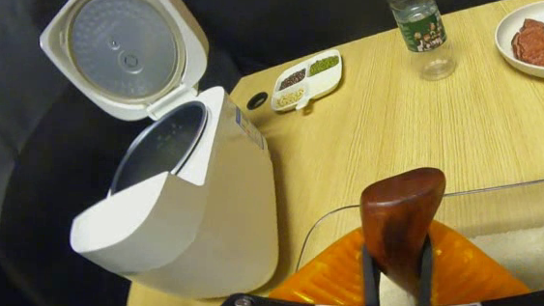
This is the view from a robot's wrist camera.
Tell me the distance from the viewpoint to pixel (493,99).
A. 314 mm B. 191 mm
A
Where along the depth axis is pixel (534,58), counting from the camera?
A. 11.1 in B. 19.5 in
A
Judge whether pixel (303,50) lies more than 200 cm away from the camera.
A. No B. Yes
A
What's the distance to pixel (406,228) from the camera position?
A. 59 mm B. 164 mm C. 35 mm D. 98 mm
D
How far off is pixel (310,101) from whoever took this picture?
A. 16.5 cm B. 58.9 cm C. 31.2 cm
B
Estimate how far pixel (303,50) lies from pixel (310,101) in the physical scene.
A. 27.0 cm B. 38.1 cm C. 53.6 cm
A
